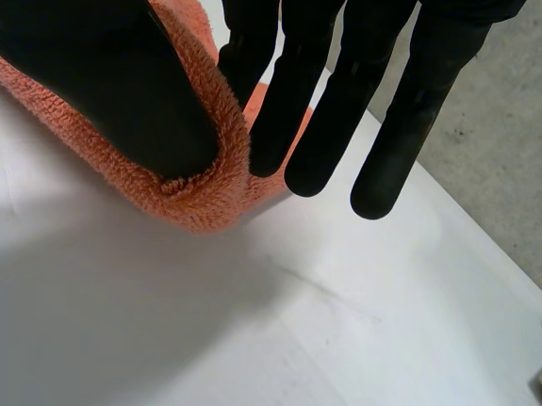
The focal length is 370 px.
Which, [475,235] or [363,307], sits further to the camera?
[475,235]

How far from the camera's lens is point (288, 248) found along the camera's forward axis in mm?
213

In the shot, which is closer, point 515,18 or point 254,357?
point 254,357

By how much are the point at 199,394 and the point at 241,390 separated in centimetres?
1.7

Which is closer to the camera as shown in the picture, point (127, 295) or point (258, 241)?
point (127, 295)

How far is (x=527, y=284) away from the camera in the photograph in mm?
546

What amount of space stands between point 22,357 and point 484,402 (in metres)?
0.257

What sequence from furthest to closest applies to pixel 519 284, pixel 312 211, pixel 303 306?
1. pixel 519 284
2. pixel 312 211
3. pixel 303 306

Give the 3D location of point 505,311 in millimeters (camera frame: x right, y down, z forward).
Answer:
(241, 112, 386)

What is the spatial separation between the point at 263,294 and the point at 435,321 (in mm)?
156

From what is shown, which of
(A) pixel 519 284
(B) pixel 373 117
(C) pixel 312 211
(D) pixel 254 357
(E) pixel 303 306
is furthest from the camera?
(B) pixel 373 117

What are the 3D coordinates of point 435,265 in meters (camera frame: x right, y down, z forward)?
(0.148, 0.056, 0.339)

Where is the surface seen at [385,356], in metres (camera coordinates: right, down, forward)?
(0.062, 0.083, 0.201)

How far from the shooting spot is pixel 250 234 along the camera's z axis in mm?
200

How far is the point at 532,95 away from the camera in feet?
1.805

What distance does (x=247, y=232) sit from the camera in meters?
0.200

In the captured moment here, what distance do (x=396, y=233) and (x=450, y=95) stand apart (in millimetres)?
377

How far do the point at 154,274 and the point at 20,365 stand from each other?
0.178 ft

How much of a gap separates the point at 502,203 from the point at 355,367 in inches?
20.91

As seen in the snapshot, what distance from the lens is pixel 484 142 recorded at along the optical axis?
0.591m

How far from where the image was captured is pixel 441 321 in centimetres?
27.2

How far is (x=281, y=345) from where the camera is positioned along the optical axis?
16.3 centimetres

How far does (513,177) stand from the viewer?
0.580m
